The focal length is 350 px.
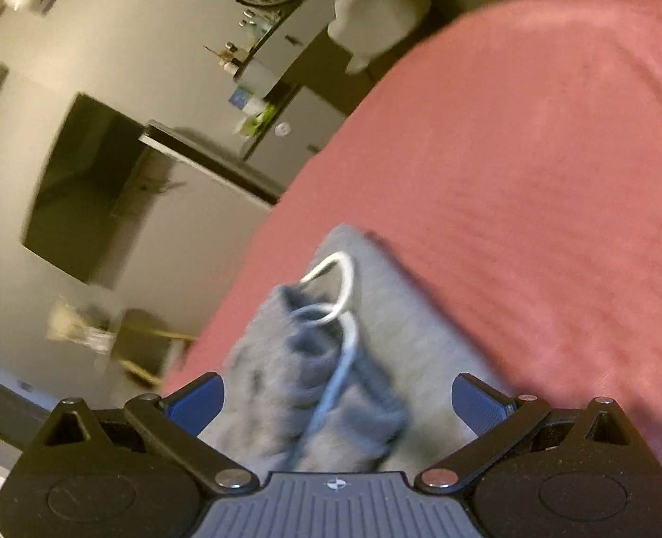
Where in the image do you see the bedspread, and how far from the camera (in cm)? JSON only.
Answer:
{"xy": [542, 187], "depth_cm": 21.2}

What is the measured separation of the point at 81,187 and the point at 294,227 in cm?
165.9

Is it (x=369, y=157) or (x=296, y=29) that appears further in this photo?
(x=296, y=29)

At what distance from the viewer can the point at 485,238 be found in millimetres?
238

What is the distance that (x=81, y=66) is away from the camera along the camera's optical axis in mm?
1245

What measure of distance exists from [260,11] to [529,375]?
180.8 centimetres

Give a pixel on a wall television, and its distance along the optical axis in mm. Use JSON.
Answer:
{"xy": [82, 187], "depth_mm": 1507}

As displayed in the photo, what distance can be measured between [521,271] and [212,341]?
1.654 feet

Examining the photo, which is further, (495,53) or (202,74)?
(202,74)

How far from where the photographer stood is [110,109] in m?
1.399

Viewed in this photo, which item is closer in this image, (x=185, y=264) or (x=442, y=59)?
(x=442, y=59)

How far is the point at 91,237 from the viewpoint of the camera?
1616 mm

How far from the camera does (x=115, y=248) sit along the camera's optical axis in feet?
5.706

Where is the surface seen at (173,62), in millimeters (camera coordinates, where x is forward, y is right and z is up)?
(1382, -766, 1030)

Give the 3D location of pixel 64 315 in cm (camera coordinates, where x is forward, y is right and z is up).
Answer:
(155.1, -151.1, -22.6)

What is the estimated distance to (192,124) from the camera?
1538 millimetres

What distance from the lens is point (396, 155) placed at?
0.395 metres

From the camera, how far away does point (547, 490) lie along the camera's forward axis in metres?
0.044

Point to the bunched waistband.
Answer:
[327, 375]

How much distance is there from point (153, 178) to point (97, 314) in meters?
0.936
